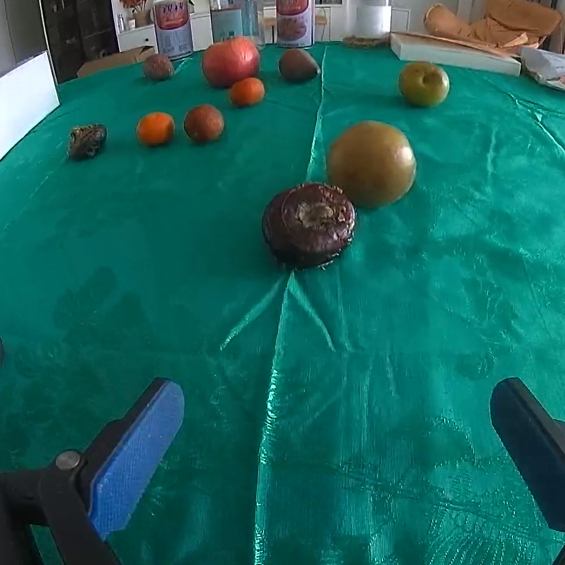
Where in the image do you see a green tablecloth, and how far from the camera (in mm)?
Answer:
(507, 283), 166 mm
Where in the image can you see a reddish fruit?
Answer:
(203, 122)
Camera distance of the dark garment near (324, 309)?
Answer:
No dark garment in view, so I can't say.
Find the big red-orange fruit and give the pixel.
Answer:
(231, 61)
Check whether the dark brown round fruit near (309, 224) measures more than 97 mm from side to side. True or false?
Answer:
false
